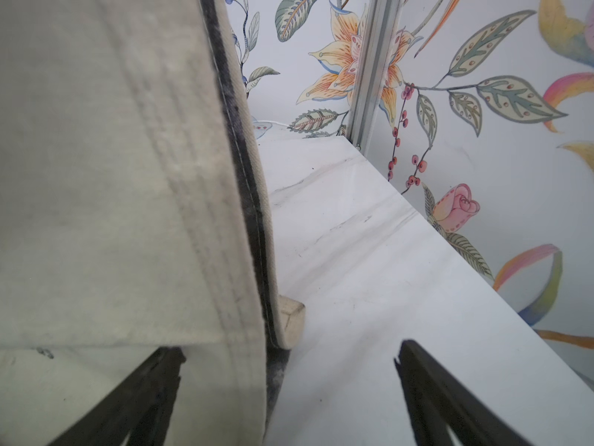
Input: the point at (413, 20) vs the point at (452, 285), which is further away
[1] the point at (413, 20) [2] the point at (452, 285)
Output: 1
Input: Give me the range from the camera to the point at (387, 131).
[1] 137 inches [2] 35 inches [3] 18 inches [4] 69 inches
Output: 3
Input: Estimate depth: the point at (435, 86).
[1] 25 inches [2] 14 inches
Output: 2
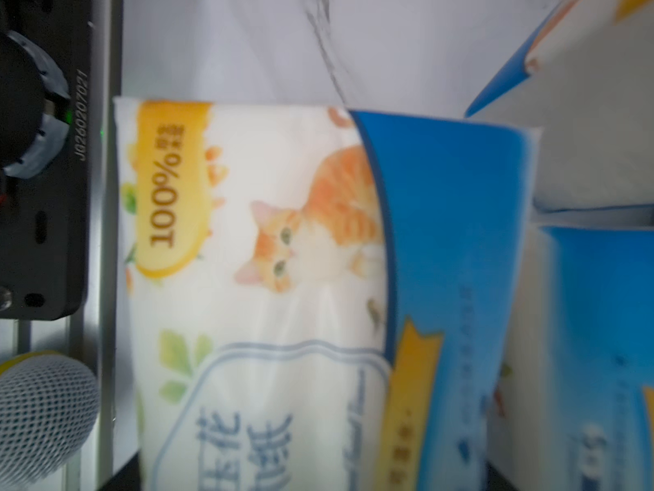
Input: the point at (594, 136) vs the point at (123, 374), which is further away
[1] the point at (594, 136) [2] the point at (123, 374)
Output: 2
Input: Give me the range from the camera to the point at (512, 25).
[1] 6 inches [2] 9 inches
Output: 1
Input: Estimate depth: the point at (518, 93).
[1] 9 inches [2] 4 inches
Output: 2
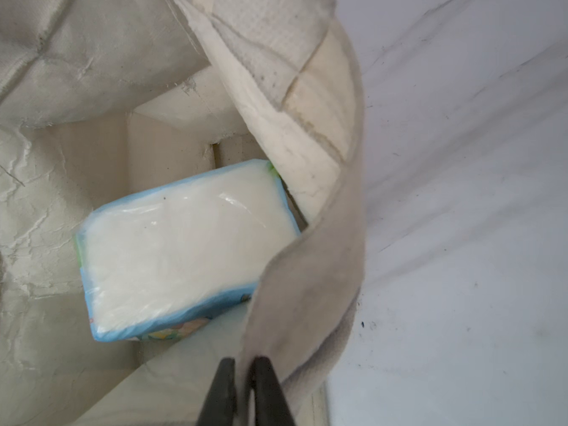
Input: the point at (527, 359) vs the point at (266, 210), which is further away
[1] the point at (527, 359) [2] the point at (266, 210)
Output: 1
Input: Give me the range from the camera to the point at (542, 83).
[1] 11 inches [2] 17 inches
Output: 1
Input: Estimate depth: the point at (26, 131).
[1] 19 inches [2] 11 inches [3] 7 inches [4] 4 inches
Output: 3
